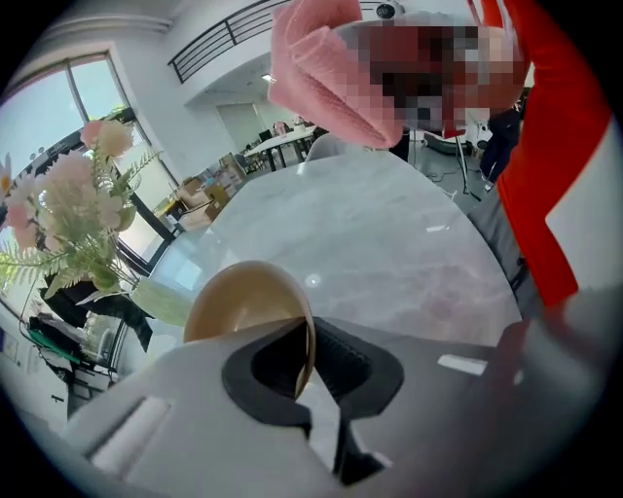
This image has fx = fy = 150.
**How much distance separates the camera from the spot at pixel (170, 234), in centimeters?**
217.7

**How far from the camera would you say the spot at pixel (241, 122) is, in centimeters?**
384.0

**Find the distance between the spot at pixel (419, 302) and the camera. [centimeters]**
15.6

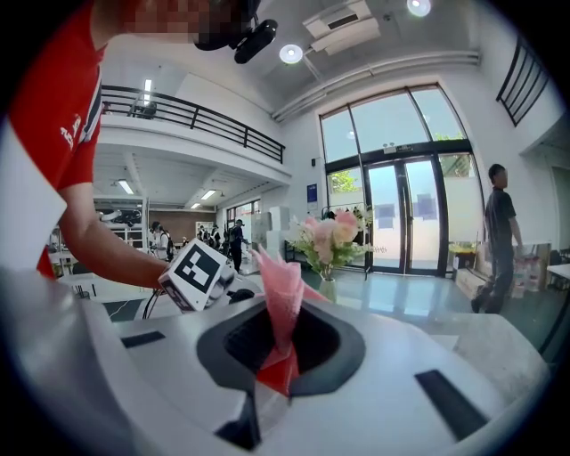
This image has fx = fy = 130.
**How much distance separates the camera from the spot at pixel (319, 175), in centimeters?**
311.1

**How far from the camera would you say the spot at pixel (283, 238) is, in centimeters?**
356.4

**Find the distance between the spot at pixel (399, 305) and the camera. [centimeters]**
129.2

